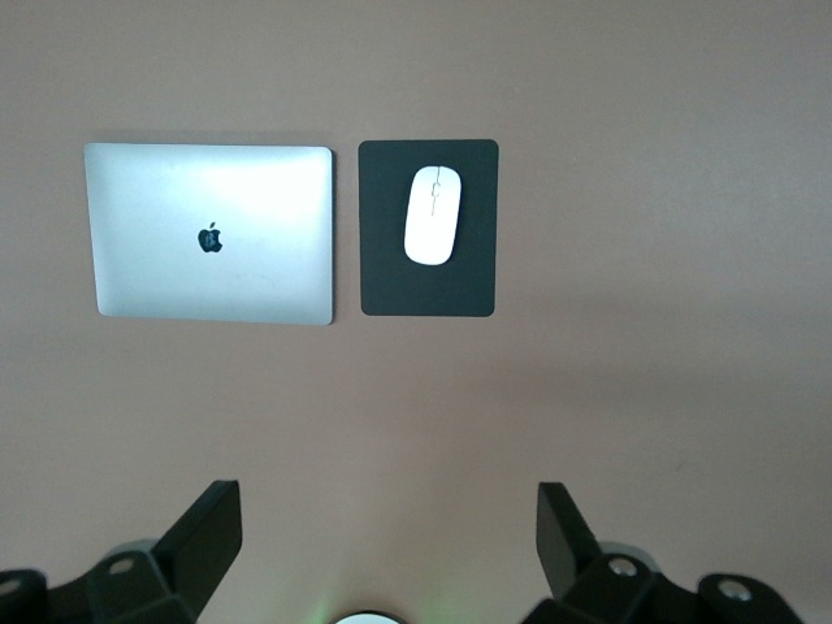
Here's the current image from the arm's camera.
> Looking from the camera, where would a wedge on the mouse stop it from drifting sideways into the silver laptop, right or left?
Left
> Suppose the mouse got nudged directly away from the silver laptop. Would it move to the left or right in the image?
Right
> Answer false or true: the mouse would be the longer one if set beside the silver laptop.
False
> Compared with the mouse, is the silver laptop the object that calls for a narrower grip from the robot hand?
No
